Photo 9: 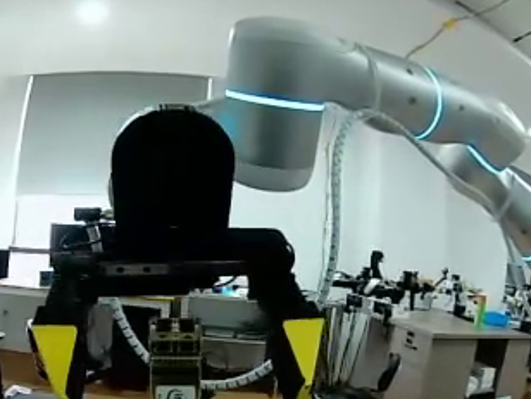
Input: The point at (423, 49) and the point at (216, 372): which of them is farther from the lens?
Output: the point at (216, 372)
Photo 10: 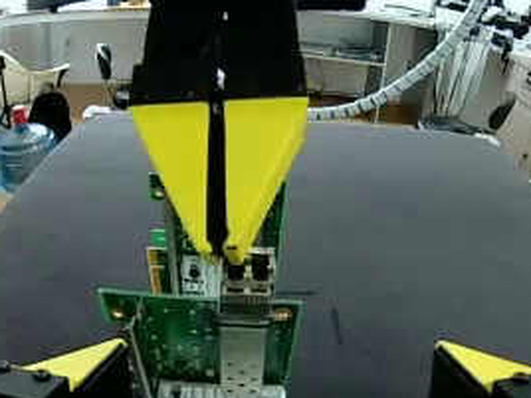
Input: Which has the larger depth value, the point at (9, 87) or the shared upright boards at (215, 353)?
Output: the point at (9, 87)
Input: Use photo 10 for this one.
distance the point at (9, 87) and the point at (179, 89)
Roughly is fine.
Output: about 2.0 m
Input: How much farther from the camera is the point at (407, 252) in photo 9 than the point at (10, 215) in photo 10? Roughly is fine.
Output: 2.6 m
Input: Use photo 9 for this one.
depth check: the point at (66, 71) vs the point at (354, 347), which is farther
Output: the point at (66, 71)
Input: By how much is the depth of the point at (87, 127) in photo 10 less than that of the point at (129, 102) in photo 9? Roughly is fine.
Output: 2.3 m
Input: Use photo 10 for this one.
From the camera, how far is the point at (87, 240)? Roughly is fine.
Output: about 0.4 m
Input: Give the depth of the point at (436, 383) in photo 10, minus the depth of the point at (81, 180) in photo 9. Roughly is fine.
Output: -2.6 m
